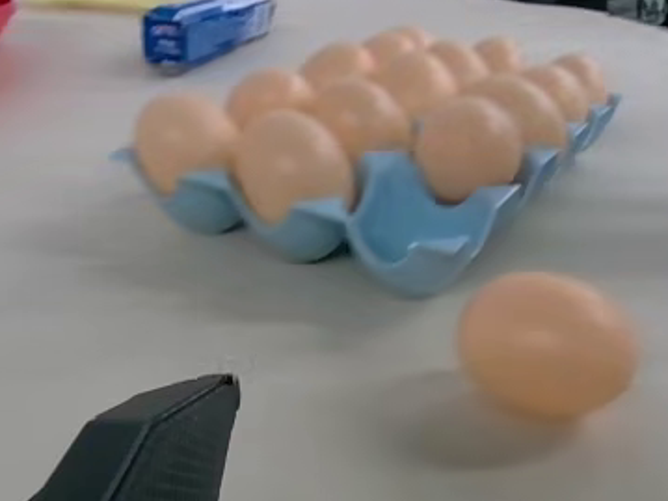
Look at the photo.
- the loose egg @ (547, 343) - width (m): 0.05
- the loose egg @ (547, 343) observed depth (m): 0.19
